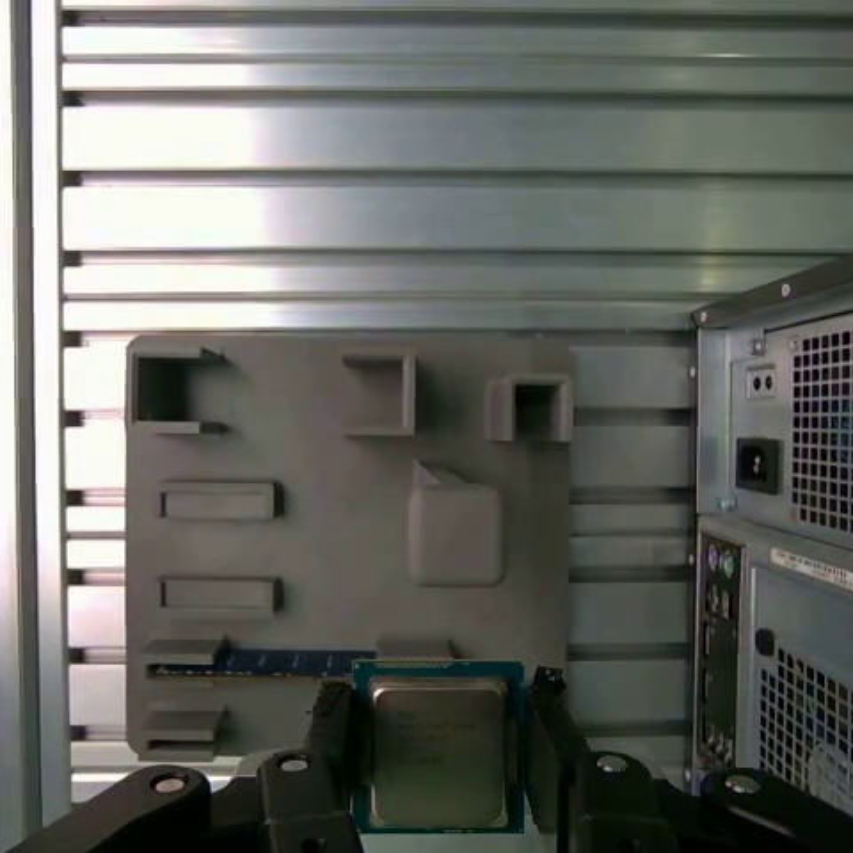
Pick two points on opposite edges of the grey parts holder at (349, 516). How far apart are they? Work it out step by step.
True span ≈ 21.7 cm
Opposite edges: (127, 547), (566, 547)
Span in the image = 566 - 127 = 439 px
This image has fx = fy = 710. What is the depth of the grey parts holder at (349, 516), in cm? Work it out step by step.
Depth = focal length × true span / span in the image = 710 × 21.7 / 439 = 35.1 cm
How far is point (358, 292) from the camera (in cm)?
35.2
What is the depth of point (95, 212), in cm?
35.1
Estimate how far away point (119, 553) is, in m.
0.354
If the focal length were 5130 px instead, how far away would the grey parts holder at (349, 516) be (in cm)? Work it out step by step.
Depth = focal length × true span / span in the image = 5130 × 21.7 / 439 = 253.6 cm
